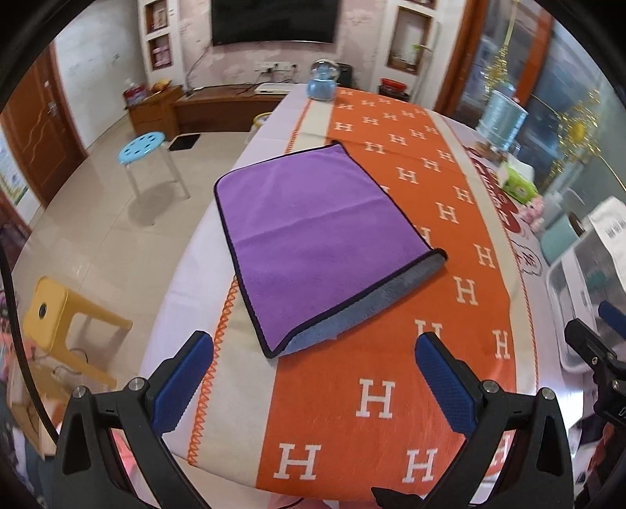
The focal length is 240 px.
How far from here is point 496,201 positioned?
1.591 feet

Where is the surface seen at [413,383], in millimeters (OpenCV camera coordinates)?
(127, 146, 254)

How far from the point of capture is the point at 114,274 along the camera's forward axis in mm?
1080

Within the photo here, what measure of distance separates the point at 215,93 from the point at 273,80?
1.810 feet

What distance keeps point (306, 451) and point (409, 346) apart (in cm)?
18.0

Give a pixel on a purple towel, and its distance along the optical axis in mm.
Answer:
(313, 235), 354 mm

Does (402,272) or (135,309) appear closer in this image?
(402,272)

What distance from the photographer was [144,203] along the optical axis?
1.376m

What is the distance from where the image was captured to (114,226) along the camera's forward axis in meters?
1.253

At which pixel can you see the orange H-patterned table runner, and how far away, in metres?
(352, 411), 0.234 metres

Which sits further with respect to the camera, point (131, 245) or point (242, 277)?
point (131, 245)

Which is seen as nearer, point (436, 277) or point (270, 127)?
point (436, 277)

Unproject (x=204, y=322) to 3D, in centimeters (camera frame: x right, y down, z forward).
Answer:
(-13.3, 7.1, 27.5)

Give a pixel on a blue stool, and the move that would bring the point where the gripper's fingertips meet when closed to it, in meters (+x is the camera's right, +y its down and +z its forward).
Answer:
(147, 147), offset (-0.897, -0.678, 0.843)

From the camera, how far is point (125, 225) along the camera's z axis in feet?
4.145

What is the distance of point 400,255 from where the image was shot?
1.144 feet

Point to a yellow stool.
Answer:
[59, 313]

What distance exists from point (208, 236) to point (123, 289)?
115.7 centimetres

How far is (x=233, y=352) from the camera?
260 mm

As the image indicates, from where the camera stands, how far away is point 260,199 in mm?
386

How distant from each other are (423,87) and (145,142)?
82.89 inches

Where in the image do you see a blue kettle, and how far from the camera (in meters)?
(323,84), 0.628 meters
